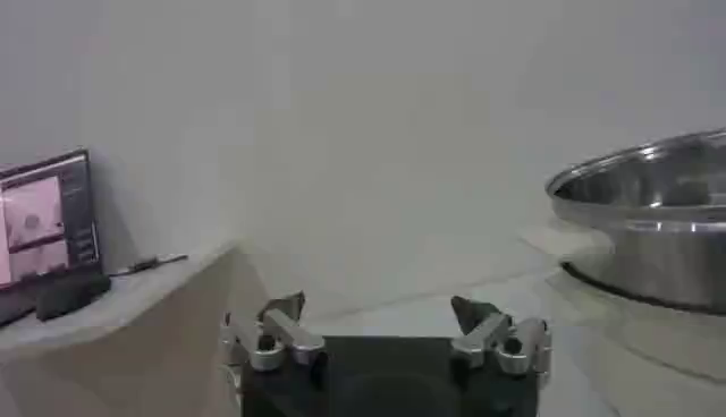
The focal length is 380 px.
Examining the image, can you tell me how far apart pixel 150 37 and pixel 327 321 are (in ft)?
2.054

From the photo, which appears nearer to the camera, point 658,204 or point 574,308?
point 574,308

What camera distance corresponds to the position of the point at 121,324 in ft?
1.392

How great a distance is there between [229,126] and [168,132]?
12.4 cm

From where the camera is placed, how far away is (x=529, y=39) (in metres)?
0.614

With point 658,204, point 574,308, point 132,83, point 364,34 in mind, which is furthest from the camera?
point 132,83

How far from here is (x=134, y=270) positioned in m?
0.654

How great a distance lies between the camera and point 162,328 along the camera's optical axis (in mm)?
745

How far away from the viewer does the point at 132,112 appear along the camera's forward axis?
710 mm

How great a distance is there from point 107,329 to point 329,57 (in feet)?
1.700

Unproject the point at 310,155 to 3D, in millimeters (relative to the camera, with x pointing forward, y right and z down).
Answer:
(695, -93, -99)

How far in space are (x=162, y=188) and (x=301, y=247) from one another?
29.9 centimetres

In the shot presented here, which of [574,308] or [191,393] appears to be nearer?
[574,308]

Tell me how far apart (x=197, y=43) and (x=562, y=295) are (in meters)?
0.692

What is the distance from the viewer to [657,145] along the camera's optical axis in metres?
0.431

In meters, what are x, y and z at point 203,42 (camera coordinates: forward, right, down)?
(0.668, -0.282, -0.299)

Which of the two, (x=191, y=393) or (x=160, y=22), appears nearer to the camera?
(x=160, y=22)

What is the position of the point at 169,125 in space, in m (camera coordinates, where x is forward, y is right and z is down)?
(0.709, -0.363, -0.160)

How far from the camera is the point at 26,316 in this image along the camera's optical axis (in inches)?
21.17

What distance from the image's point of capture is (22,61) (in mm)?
712

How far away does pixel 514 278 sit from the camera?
27.22 inches

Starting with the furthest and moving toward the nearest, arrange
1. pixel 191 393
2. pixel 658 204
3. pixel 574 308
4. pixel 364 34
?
pixel 191 393, pixel 364 34, pixel 658 204, pixel 574 308

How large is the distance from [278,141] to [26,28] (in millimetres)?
516
